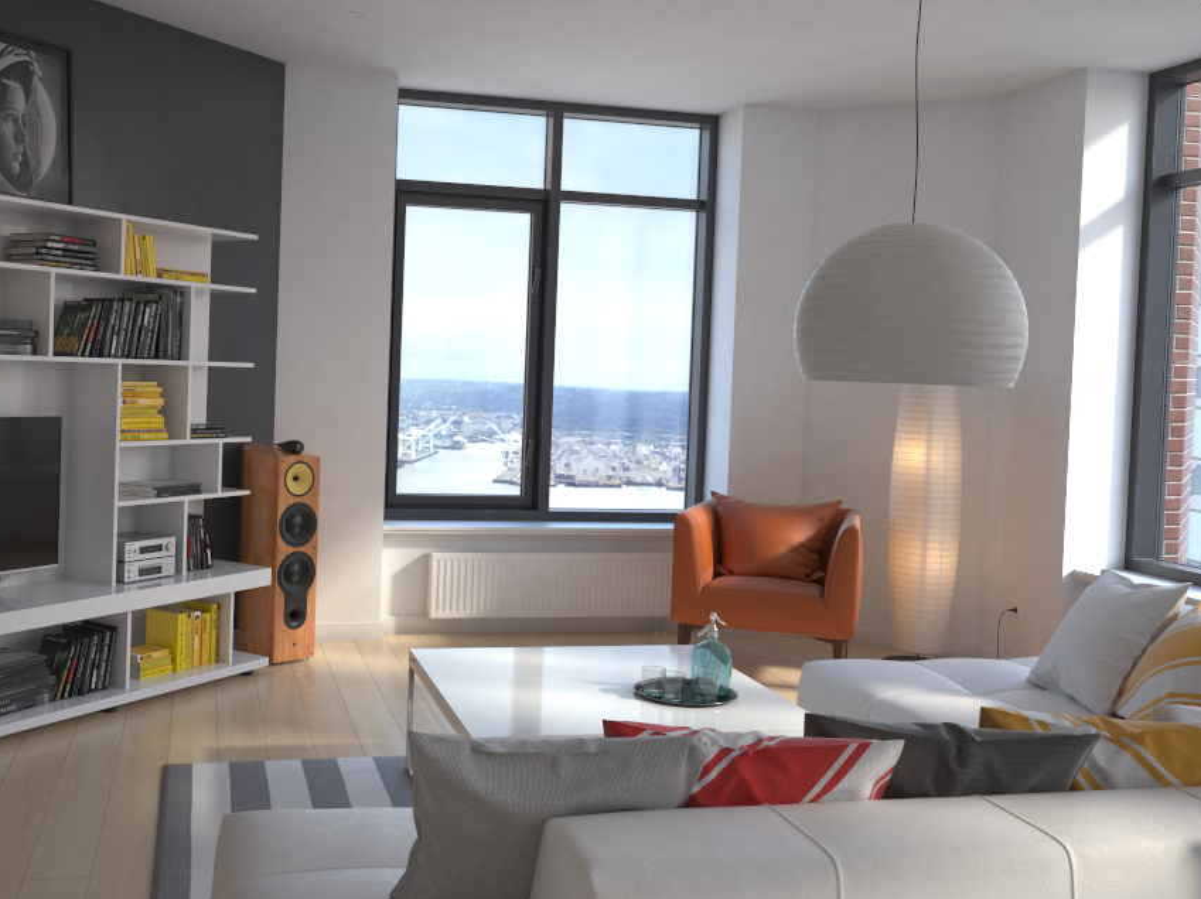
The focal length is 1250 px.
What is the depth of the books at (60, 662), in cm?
506.8
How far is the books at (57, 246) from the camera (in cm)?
510.7
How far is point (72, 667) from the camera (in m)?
5.078
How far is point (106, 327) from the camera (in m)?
5.217
